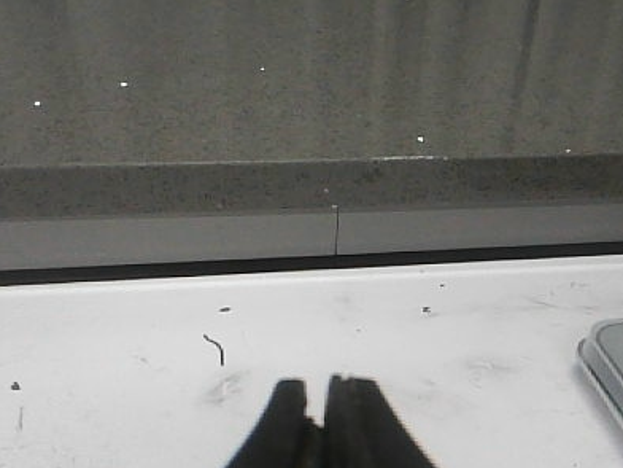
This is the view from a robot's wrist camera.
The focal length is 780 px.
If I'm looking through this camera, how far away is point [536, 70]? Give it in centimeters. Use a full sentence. The depth of point [536, 70] is 73 centimeters.
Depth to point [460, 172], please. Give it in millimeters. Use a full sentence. The camera sees point [460, 172] at a depth of 572 millimeters.
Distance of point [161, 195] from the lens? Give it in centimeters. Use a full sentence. Looking through the camera, point [161, 195] is about 55 centimeters away.
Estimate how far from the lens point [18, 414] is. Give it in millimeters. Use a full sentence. From the lens, point [18, 414] is about 465 millimeters away.
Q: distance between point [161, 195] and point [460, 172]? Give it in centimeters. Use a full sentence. The distance from point [161, 195] to point [460, 172] is 22 centimeters.
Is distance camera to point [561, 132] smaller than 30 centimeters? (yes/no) no
